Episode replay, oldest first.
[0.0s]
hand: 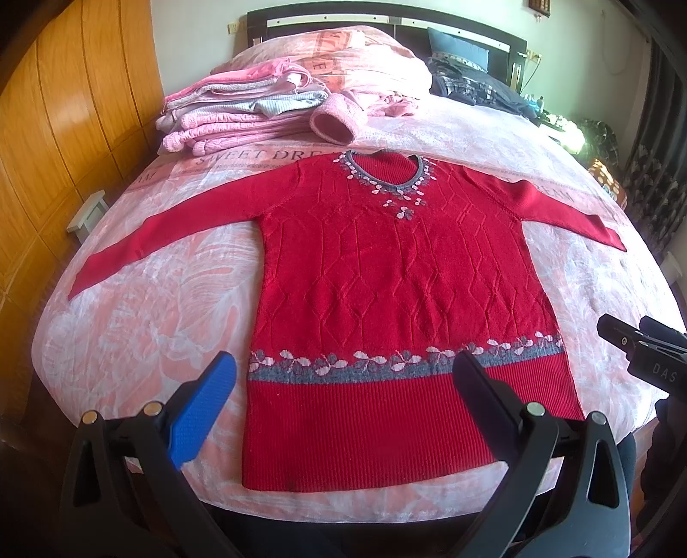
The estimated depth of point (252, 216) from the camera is 39.1 cm.
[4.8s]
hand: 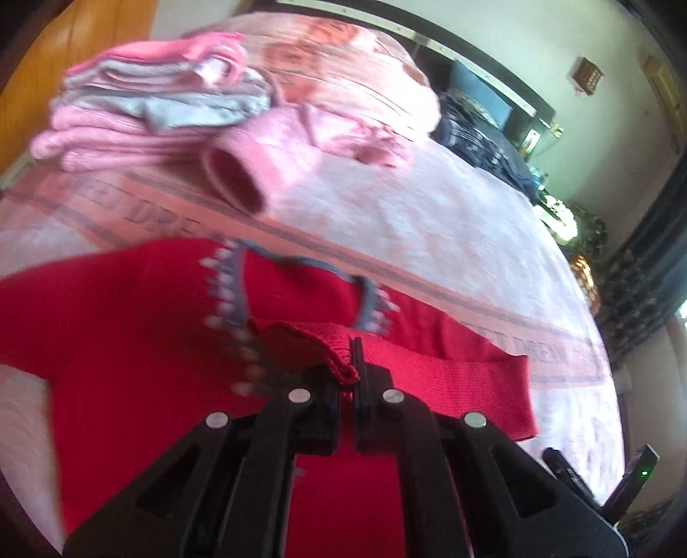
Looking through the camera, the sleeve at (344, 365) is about 9.5 cm away.
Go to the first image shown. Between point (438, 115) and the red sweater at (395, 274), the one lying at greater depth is point (438, 115).
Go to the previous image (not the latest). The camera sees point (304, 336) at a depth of 27.3 cm.
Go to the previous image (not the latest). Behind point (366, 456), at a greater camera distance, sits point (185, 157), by 36.8 cm.
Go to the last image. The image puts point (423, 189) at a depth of 51.2 cm.
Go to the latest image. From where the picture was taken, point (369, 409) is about 7.5 cm away.
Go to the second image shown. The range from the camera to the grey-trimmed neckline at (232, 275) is 23.4 cm.
